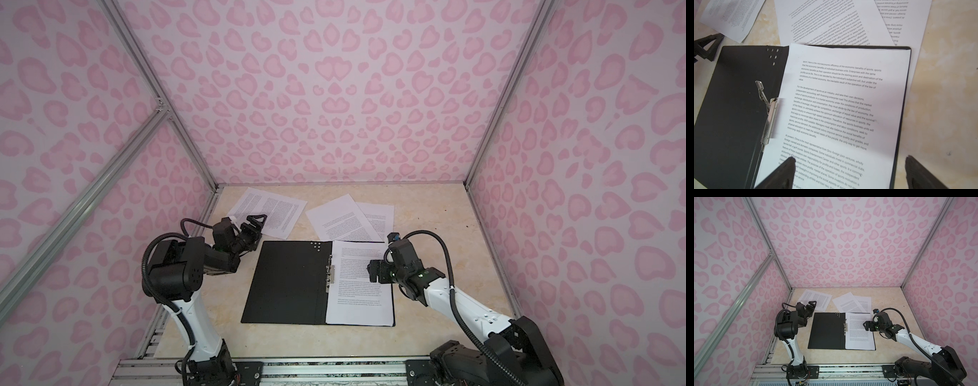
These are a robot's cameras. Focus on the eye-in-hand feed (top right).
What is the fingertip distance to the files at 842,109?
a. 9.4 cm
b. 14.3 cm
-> a. 9.4 cm
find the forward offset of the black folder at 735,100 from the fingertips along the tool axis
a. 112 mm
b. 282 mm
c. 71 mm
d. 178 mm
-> d. 178 mm
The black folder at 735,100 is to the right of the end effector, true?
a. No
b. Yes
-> a. No
